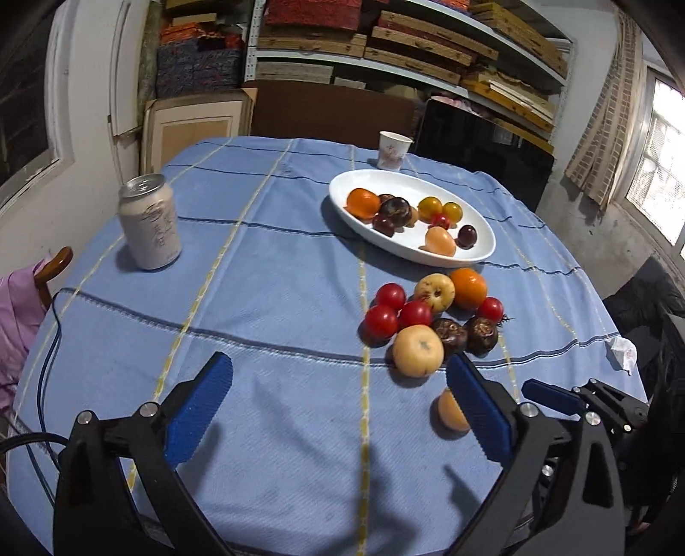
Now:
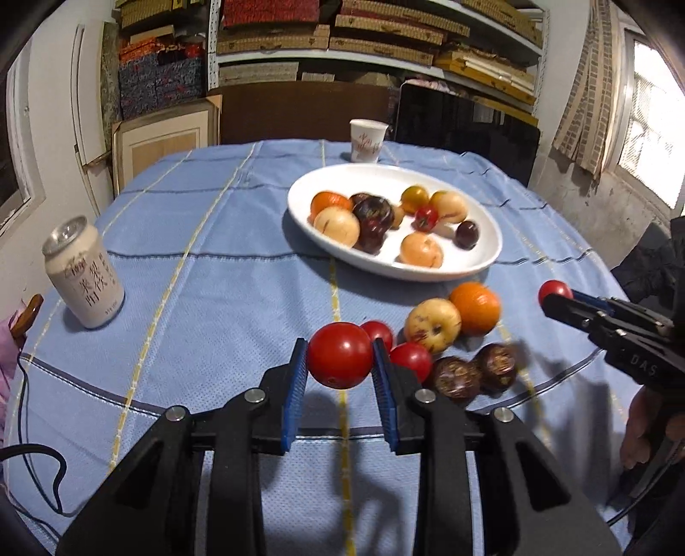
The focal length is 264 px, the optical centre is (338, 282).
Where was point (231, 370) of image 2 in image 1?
[280, 309]
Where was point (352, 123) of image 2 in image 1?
[382, 134]
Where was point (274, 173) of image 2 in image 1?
[310, 168]
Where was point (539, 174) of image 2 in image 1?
[549, 199]
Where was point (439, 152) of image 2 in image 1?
[454, 168]
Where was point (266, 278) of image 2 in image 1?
[308, 248]
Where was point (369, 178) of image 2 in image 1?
[393, 183]
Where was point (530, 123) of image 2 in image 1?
[546, 150]
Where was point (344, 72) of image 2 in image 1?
[375, 82]
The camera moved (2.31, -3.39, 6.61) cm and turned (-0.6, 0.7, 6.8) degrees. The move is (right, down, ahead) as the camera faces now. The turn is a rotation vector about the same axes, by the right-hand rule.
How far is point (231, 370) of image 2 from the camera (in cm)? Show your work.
Match in image 1: (280, 309)
Lens distortion: too large to triangulate
Depth ≈ 16.7 cm
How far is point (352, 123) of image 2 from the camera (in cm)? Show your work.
Match in image 1: (382, 134)
Lens distortion: too large to triangulate
Depth ≈ 43.5 cm
